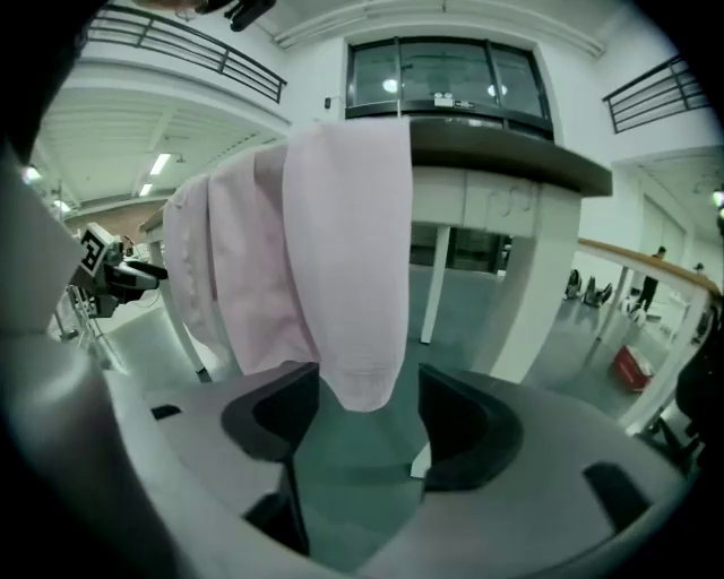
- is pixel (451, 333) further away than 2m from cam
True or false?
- false
